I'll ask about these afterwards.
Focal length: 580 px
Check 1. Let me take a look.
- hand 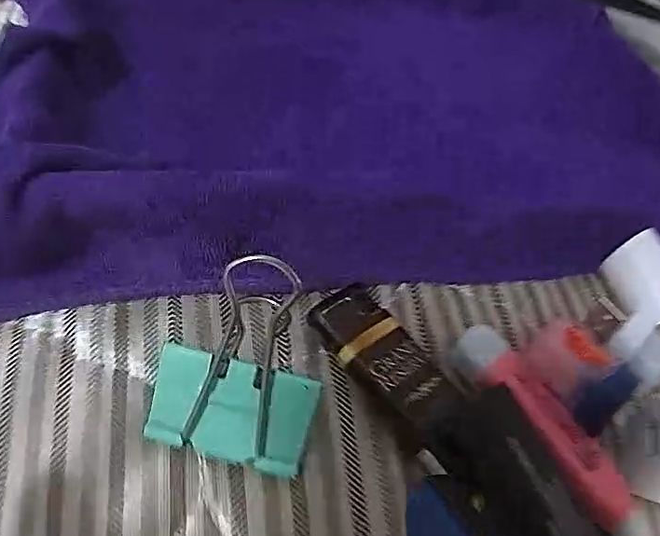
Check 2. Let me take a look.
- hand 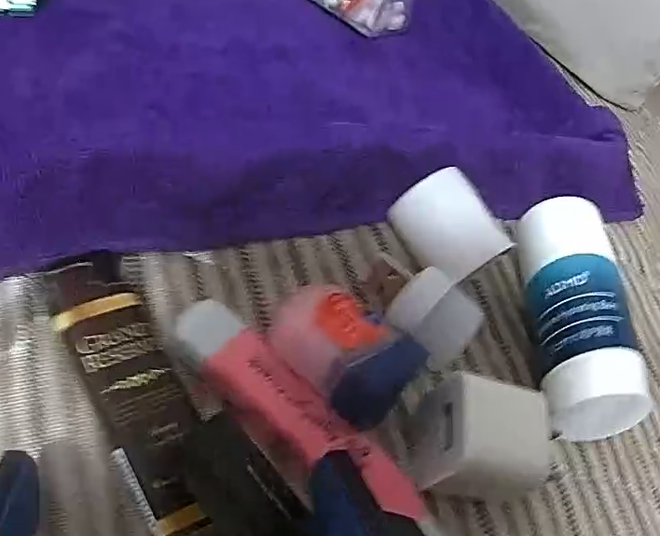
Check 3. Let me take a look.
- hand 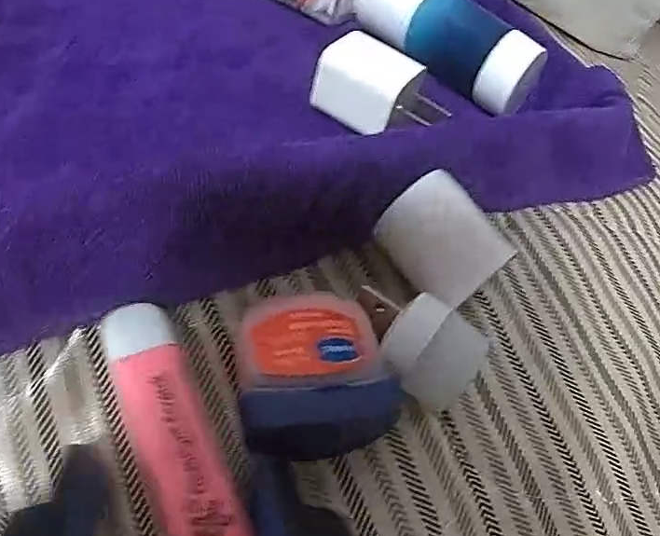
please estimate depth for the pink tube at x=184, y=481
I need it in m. 0.109 m
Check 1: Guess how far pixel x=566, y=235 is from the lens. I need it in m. 0.192 m
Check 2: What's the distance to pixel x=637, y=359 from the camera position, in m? 0.156 m
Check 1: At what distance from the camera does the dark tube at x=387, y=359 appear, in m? 0.161 m
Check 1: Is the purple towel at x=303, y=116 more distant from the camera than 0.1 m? Yes
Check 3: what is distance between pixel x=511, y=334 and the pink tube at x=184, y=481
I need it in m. 0.105 m
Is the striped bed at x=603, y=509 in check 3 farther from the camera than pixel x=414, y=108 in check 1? No
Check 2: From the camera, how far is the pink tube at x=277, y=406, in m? 0.133 m
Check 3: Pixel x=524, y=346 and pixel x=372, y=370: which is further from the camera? Pixel x=524, y=346
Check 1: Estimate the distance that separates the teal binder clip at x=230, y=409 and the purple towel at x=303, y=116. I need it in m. 0.138 m
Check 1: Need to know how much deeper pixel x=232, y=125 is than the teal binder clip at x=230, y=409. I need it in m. 0.082 m
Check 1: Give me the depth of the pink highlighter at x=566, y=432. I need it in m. 0.156 m
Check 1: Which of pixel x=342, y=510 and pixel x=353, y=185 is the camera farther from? Pixel x=353, y=185
